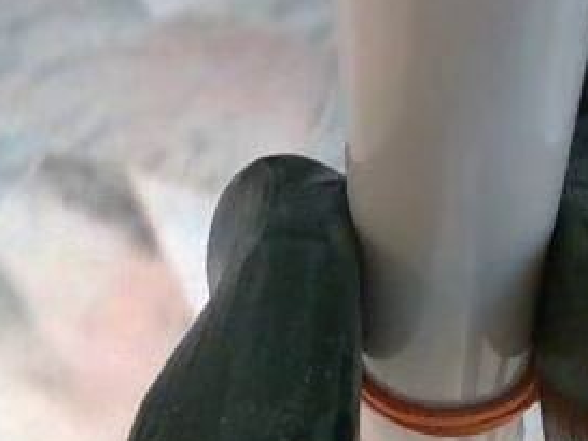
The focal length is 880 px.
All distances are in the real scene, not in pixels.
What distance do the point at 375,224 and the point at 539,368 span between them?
1.02 inches

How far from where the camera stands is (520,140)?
0.072 meters

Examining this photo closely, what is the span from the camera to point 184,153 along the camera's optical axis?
1139mm

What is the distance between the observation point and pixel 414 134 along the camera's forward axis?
0.072m

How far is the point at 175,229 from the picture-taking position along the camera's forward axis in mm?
1071

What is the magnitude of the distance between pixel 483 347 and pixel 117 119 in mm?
1127

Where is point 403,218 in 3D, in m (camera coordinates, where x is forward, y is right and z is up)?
(0.079, 0.010, 0.000)

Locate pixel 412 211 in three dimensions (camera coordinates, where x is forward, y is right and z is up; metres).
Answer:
(0.079, 0.011, 0.001)

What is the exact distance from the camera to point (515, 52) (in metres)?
0.065

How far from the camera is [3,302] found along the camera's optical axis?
3.359 ft

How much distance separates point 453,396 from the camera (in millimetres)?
96

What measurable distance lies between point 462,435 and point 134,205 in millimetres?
1017

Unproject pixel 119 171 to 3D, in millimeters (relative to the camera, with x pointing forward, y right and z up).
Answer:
(1129, -216, 64)

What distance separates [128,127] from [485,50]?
1135 mm

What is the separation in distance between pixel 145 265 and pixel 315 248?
0.985m

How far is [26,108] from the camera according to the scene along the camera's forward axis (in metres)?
1.199

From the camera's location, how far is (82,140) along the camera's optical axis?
3.810 ft
